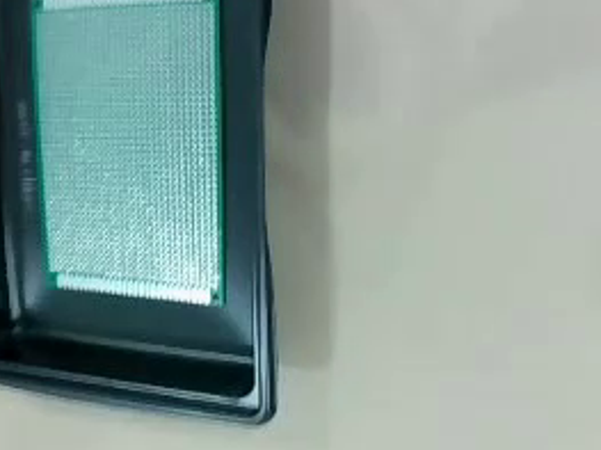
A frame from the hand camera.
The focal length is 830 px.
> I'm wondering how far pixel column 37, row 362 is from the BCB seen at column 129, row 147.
about 3.7 in
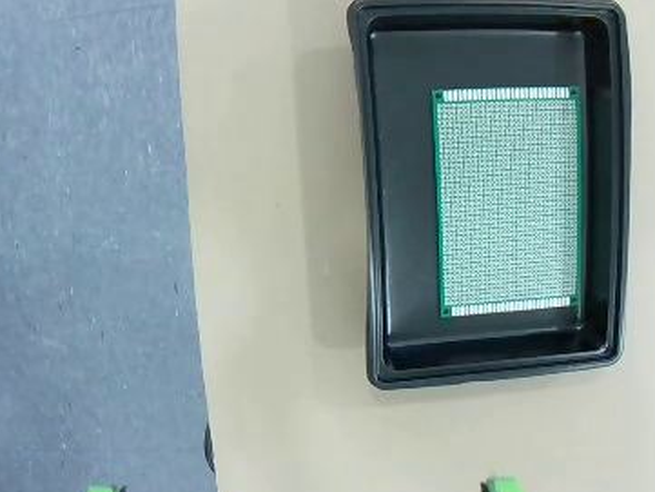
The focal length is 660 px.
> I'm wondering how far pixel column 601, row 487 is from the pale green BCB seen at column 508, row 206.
about 7.8 in
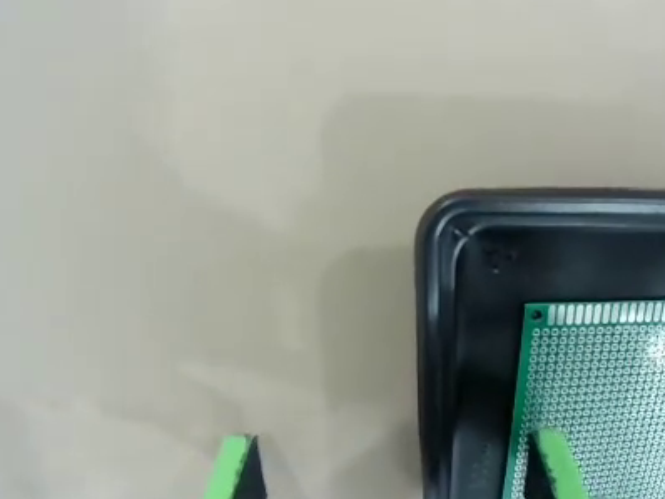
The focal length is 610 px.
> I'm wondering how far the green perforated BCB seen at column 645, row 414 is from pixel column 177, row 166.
about 5.7 in
